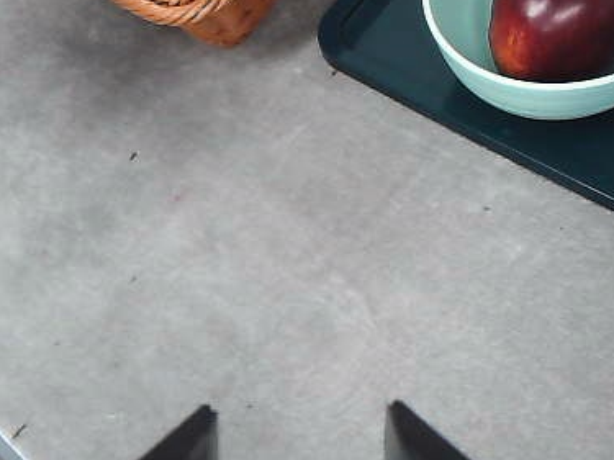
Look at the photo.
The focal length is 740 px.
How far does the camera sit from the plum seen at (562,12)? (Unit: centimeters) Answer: roughly 31.6 cm
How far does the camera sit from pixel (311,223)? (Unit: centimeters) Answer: roughly 36.8 cm
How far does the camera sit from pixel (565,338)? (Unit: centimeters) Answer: roughly 31.2 cm
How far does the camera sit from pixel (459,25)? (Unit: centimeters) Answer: roughly 36.1 cm
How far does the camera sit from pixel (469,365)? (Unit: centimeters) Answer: roughly 31.7 cm
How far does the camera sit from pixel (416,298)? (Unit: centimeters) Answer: roughly 33.6 cm
